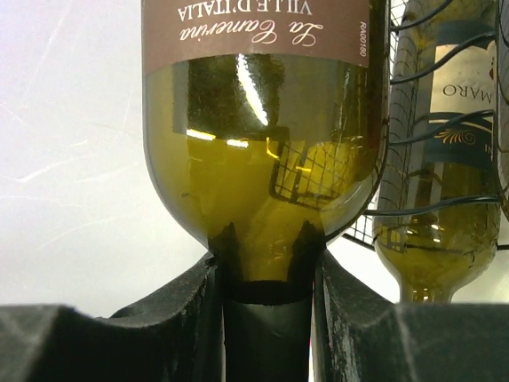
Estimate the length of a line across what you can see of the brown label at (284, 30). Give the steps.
True size ~ 6.7 cm
Opposite edges: (143, 30), (368, 30)
Size in the image = 368 - 143 = 225 px
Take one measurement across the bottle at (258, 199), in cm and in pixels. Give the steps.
True size ~ 6.7 cm
Opposite edges: (162, 199), (369, 199)
Size in the image = 369 - 162 = 207 px
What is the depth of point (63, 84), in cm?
25.9
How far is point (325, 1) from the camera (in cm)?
9.2
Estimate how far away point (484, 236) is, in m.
0.196
